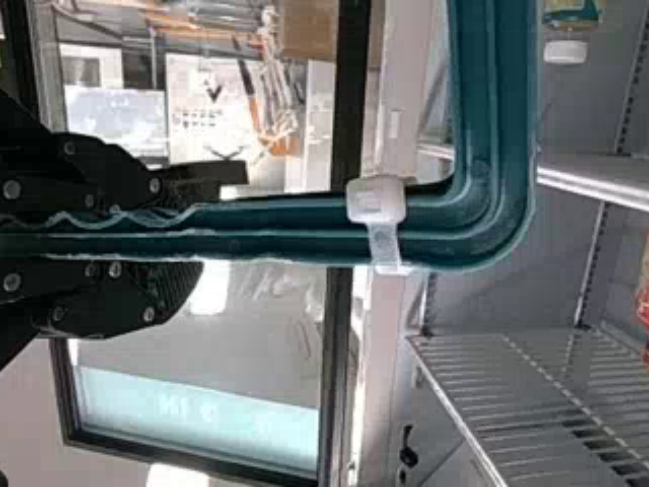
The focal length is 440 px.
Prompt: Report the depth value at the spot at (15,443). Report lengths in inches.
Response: 61.0 in

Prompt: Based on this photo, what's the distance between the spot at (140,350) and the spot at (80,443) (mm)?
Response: 218 mm

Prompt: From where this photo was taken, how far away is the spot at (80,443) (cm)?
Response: 79.8 cm

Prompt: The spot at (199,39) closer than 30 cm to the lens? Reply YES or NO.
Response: NO

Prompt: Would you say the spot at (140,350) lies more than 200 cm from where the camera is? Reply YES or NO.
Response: NO

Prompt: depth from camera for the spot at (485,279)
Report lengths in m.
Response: 0.661 m

